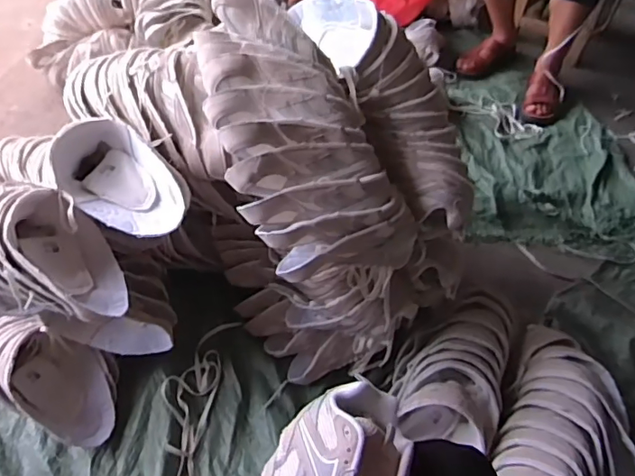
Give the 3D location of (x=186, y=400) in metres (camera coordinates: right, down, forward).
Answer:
(-0.248, 0.308, 0.975)

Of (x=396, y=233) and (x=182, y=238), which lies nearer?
(x=396, y=233)

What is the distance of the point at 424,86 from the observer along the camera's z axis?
867mm

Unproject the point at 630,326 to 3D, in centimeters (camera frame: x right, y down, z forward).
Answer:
(66.3, 18.8, 111.7)

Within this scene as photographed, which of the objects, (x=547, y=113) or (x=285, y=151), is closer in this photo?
(x=285, y=151)

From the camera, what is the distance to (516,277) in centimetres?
127.9

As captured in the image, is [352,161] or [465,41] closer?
[352,161]

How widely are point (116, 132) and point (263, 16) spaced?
0.30 meters

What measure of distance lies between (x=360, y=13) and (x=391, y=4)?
1.22 meters

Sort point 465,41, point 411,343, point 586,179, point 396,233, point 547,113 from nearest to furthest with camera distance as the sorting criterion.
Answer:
point 396,233 → point 411,343 → point 586,179 → point 547,113 → point 465,41

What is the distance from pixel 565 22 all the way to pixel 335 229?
4.206ft

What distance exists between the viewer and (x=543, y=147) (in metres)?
1.63

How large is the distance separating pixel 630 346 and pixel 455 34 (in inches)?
58.10

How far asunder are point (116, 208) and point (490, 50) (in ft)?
5.06

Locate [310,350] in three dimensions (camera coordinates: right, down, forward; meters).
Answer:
(-0.014, 0.220, 1.015)

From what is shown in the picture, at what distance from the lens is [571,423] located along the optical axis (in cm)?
85.1

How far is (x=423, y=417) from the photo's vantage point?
0.93 meters

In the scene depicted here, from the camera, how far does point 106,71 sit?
0.89m

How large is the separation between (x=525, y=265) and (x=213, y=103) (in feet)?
3.01

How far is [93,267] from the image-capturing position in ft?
2.58

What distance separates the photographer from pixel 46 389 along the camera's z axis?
91.1 cm

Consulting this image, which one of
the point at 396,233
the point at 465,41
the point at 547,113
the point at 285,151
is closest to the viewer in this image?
the point at 285,151

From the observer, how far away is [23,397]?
2.869ft
